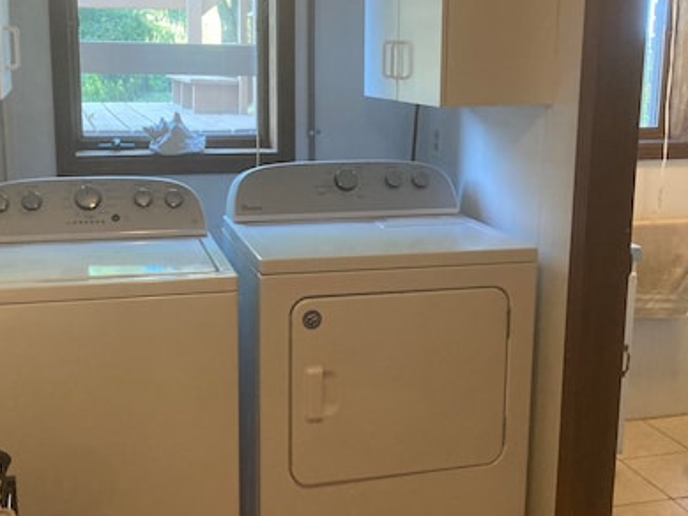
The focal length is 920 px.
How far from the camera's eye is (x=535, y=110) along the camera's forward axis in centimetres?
249

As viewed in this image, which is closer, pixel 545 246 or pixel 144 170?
pixel 545 246

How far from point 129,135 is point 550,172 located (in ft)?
4.71

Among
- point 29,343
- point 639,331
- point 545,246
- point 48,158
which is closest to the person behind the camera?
point 29,343

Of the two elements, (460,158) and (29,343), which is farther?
(460,158)

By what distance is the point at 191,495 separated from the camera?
2.29 meters

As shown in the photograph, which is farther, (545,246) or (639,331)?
(639,331)

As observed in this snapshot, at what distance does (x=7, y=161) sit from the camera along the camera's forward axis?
9.44 ft

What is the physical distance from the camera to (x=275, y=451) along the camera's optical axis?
7.76 ft

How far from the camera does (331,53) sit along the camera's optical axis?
312cm

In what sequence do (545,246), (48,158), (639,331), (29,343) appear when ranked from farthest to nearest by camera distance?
(639,331)
(48,158)
(545,246)
(29,343)

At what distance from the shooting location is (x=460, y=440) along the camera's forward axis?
2.50 meters

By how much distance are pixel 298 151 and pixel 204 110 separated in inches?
14.0

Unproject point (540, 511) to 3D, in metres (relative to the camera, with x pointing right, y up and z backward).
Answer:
(0.55, -0.71, -2.60)

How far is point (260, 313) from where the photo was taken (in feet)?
7.48

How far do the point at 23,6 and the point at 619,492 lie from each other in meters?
2.52

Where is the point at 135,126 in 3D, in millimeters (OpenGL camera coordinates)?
(-706, 446, -3088)

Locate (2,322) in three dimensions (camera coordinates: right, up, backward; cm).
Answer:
(-78, -15, -209)

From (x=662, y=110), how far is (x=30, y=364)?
2.50m

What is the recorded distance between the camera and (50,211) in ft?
8.48

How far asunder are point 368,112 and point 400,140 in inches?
6.3

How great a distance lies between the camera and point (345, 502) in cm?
244

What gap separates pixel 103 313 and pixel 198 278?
235 millimetres
